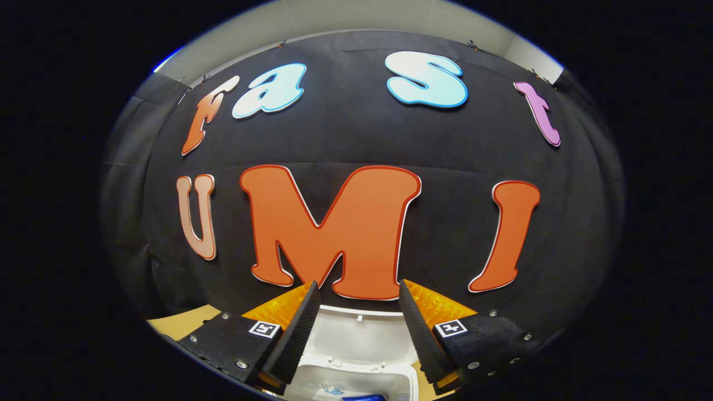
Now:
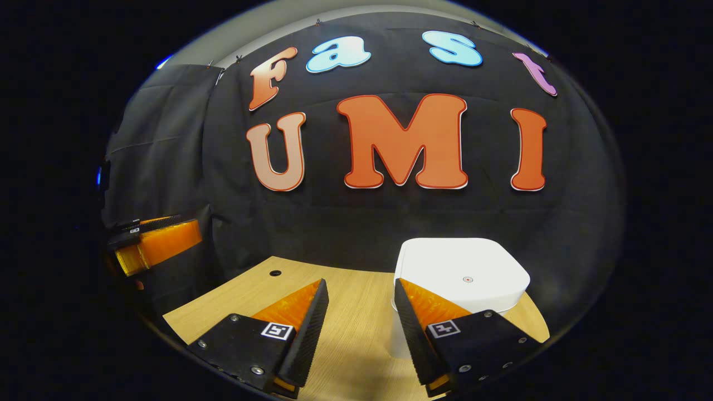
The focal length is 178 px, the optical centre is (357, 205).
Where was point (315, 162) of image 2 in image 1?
[227, 239]
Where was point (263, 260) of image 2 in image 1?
[199, 308]
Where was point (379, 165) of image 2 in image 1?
[286, 265]
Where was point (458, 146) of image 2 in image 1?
[396, 253]
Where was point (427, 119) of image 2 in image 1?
[351, 213]
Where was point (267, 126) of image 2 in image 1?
[188, 181]
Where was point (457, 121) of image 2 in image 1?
[399, 215]
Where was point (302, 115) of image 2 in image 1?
[211, 179]
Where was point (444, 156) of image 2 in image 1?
[371, 266]
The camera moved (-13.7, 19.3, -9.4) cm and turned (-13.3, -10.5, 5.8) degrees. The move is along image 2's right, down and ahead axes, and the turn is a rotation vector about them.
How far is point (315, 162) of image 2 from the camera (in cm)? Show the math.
Same point in image 1: (227, 239)
Lens distortion: too large to triangulate
Estimated depth ≈ 53.0 cm
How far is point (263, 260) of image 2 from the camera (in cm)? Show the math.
Same point in image 1: (199, 308)
Lens distortion: too large to triangulate
Estimated depth ≈ 82.3 cm
